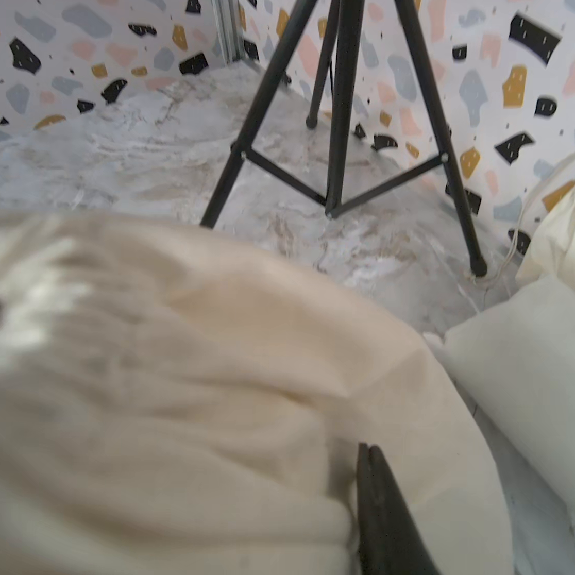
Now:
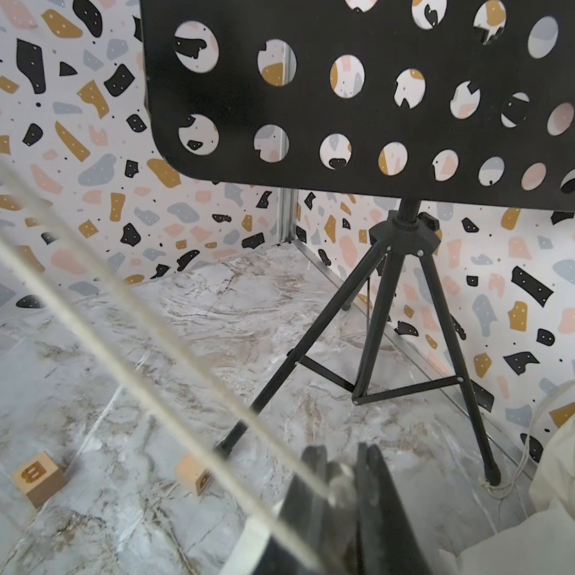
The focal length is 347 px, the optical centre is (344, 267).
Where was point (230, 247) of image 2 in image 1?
[165, 73]
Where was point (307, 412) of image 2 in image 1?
[277, 232]
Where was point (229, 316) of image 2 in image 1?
[173, 146]
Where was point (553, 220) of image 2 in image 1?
out of view
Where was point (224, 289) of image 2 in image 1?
[164, 118]
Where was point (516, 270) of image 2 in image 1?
[516, 19]
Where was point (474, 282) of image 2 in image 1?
[462, 55]
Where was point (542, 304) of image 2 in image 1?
[546, 60]
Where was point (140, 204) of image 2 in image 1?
[20, 7]
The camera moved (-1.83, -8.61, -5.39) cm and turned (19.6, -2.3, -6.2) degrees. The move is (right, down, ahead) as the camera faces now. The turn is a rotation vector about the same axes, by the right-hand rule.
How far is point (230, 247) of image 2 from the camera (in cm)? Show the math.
Same point in image 1: (165, 73)
Lens distortion: small, but non-square pixels can throw off triangulation
Estimated depth ~ 78.0 cm
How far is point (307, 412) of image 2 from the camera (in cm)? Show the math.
Same point in image 1: (277, 232)
Lens distortion: small, but non-square pixels can throw off triangulation
Estimated depth ~ 47.2 cm
